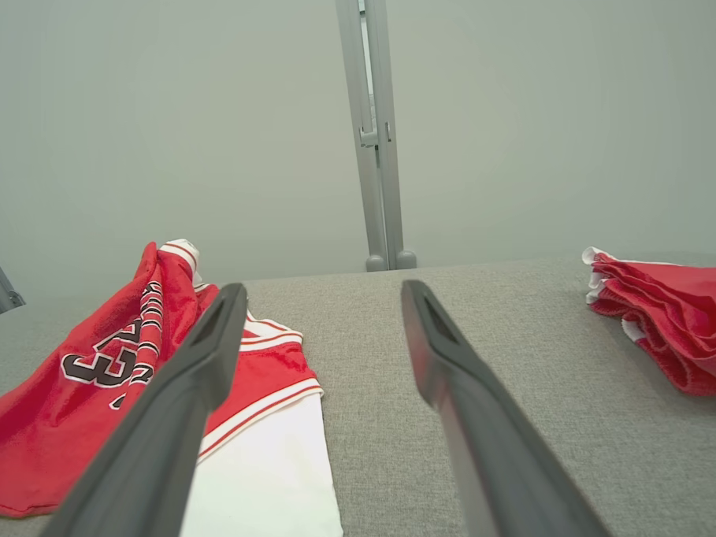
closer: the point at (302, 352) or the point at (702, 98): the point at (302, 352)
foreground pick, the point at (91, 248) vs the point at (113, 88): the point at (113, 88)
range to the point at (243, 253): 85.0 cm
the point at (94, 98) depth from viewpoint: 69.8 cm
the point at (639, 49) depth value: 64.8 cm
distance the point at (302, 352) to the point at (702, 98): 78.5 cm
